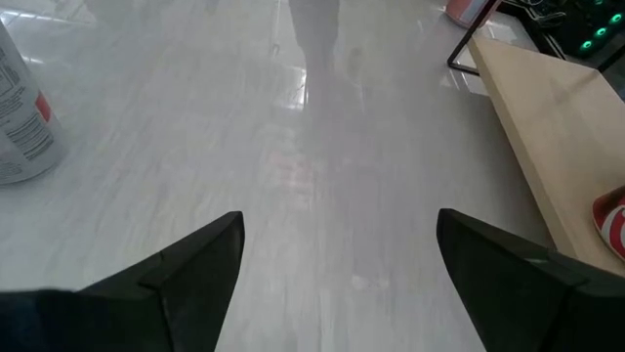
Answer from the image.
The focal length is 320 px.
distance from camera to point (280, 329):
7 in
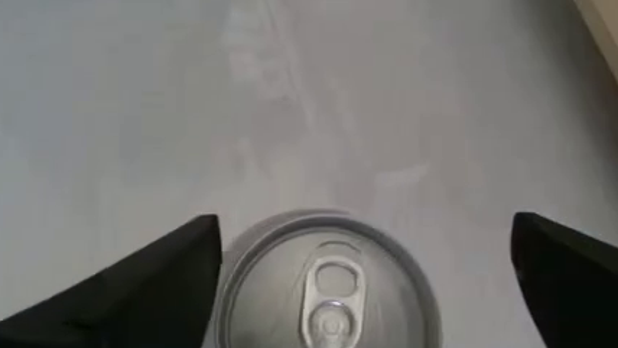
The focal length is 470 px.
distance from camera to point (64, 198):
9 in
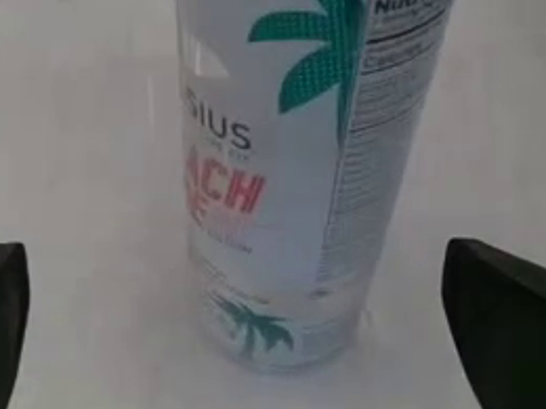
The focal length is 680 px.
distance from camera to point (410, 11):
5 in
